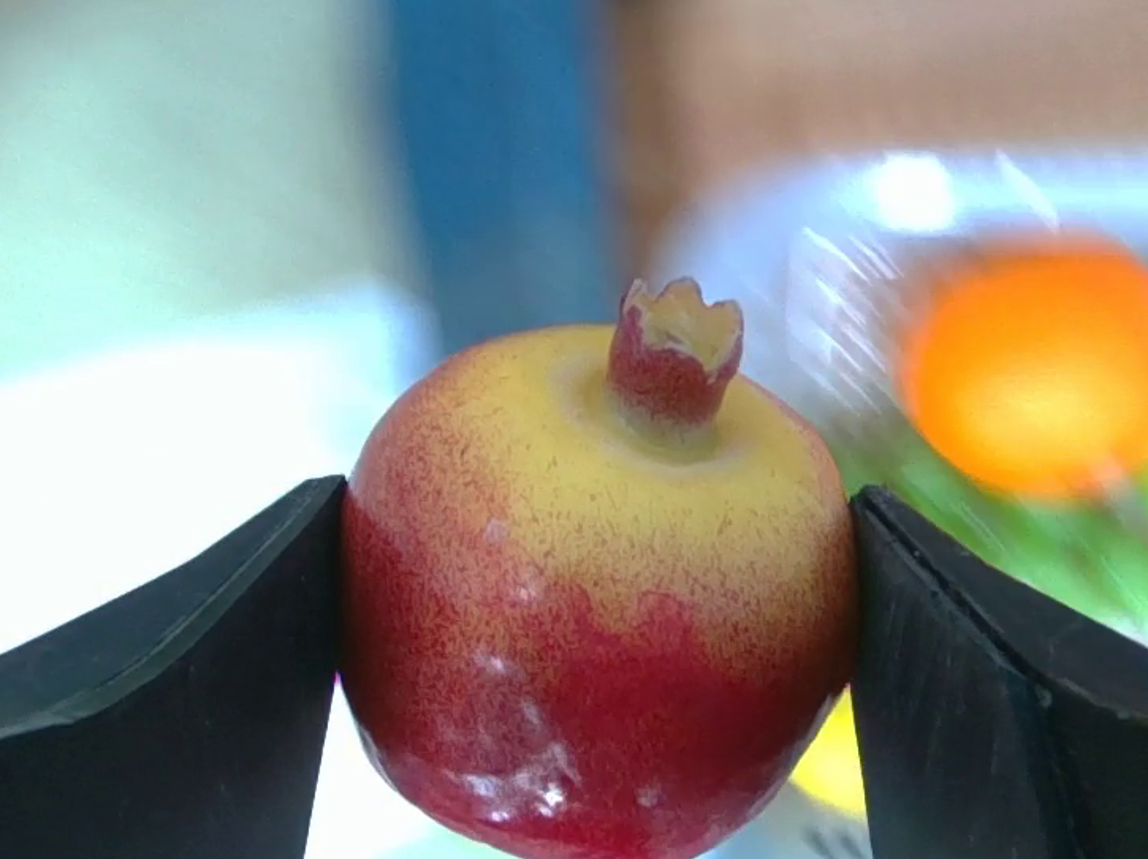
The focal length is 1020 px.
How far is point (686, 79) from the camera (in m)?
0.320
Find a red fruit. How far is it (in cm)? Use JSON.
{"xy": [596, 529], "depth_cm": 11.4}
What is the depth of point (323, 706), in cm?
13.3
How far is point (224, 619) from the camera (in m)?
0.099
